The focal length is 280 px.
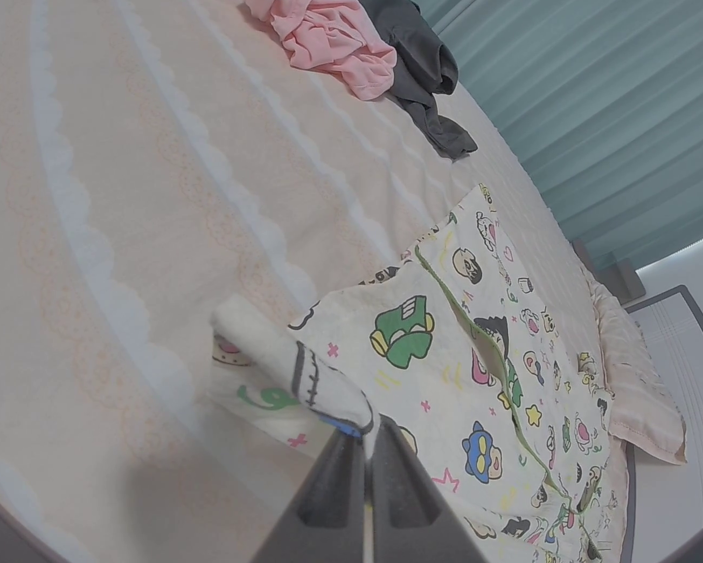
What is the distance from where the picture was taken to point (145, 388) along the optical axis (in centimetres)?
8.6

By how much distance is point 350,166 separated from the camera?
0.215m

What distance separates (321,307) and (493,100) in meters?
1.541

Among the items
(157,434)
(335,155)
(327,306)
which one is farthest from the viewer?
(335,155)

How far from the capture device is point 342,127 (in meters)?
0.235

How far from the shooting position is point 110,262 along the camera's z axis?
0.092 meters

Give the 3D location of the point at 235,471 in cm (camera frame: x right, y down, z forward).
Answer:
(-4.6, 7.3, 9.2)

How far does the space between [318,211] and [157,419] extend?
139mm

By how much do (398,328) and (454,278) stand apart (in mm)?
95

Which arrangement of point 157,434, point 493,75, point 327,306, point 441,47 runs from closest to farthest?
point 157,434
point 327,306
point 441,47
point 493,75

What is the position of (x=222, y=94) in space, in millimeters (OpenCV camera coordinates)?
(-92, -129, 162)

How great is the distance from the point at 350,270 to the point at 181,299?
98 mm

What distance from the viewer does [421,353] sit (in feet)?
0.557

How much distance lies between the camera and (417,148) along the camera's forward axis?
0.316 metres

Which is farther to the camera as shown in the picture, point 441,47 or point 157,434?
point 441,47

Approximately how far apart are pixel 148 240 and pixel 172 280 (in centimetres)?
2.1

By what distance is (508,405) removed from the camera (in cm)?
20.9

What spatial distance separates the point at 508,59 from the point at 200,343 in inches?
64.21

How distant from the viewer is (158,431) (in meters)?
0.083

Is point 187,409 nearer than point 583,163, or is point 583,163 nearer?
point 187,409

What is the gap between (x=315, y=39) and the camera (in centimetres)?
22.8

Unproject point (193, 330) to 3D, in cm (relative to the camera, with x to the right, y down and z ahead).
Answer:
(-6.5, 2.0, 10.5)
